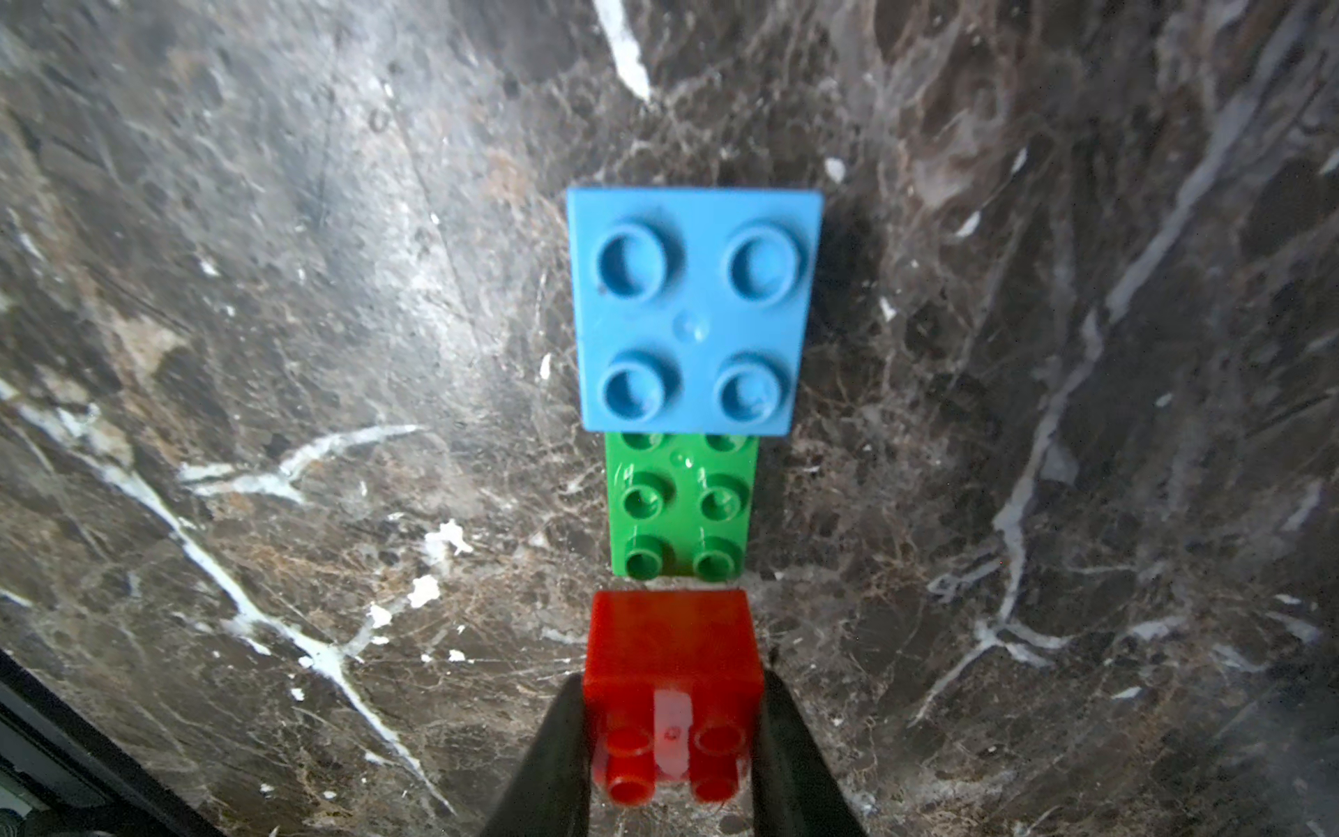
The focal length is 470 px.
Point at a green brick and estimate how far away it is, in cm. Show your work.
Pixel: (681, 478)
Edges: (609, 506), (750, 508)
Size in the image = √((750 − 609)² + (508 − 506)²) = 141 px
Real size ≈ 3.0 cm
Distance = focal length × real size ÷ size in the image = 470 × 3.0 ÷ 141 = 10.0 cm
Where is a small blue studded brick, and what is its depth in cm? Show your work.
Pixel: (690, 263)
Edges: (574, 308), (806, 313)
Size in the image = √((806 − 574)² + (313 − 308)²) = 232 px
Real size ≈ 3.1 cm
Distance = focal length × real size ÷ size in the image = 470 × 3.1 ÷ 232 = 6.3 cm
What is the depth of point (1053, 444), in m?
0.116
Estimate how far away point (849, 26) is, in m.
0.080
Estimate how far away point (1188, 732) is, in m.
0.170
